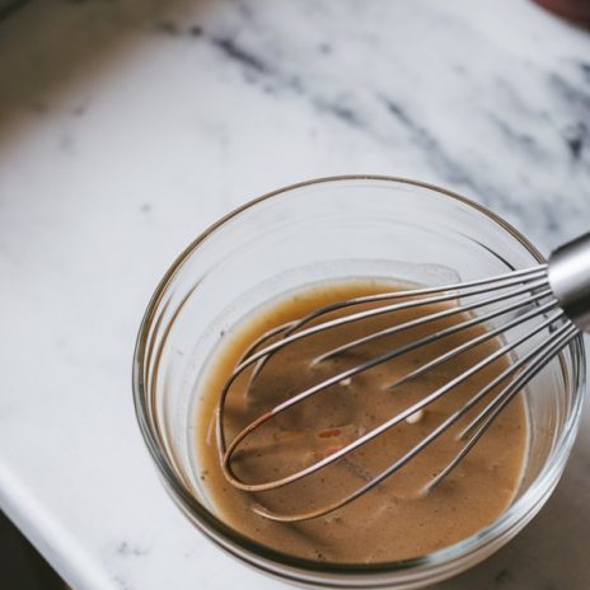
The camera is separated from the glass mixing bowl at (x=310, y=258) by 705 millimetres.
Looking at the surface at (x=521, y=22) and the surface at (x=153, y=546), the one further back is the surface at (x=521, y=22).
The real-world distance between the glass mixing bowl at (x=310, y=258) and the surface at (x=169, y=238) is approximately 51 millimetres.
The distance of the surface at (x=341, y=144) from the surface at (x=153, y=546) is about 167 millimetres.
By my estimate, the surface at (x=341, y=144) is 737 millimetres from the camera.
The surface at (x=169, y=238) has a depth from the camera of 717 millimetres.
